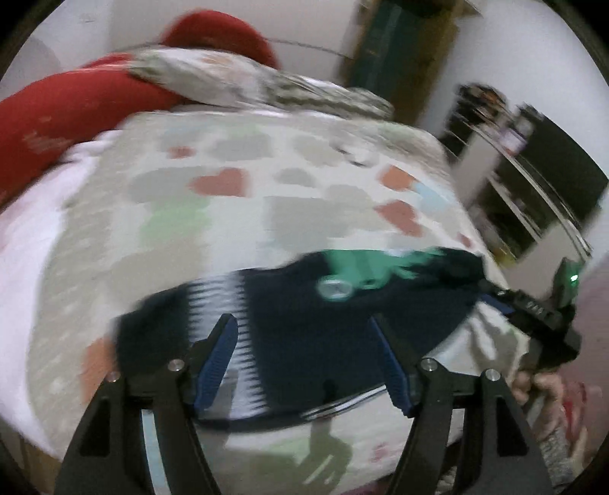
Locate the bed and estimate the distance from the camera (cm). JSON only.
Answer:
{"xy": [266, 213], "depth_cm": 31.0}

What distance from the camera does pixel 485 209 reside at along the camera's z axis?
1270 millimetres

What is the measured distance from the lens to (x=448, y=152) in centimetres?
176.6

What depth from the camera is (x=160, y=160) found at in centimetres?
33.7

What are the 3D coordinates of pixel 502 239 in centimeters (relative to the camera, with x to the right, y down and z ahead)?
(133.8, -10.8, 113.7)

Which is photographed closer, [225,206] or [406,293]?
[406,293]

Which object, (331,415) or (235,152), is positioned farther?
(235,152)

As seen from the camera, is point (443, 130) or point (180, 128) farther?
point (443, 130)

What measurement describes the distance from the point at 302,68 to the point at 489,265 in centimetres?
204.9

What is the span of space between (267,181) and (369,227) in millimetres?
175

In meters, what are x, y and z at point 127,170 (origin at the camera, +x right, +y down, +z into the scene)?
(-0.303, -0.149, 0.302)

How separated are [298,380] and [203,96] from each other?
2.243 feet

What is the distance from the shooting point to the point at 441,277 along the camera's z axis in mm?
277

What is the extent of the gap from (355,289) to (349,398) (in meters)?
0.117

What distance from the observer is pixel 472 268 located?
28.0 centimetres

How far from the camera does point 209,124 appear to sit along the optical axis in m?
0.444

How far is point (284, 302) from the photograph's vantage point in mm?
217

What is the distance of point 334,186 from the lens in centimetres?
38.9

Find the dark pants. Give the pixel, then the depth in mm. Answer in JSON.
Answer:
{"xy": [304, 328], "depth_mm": 208}
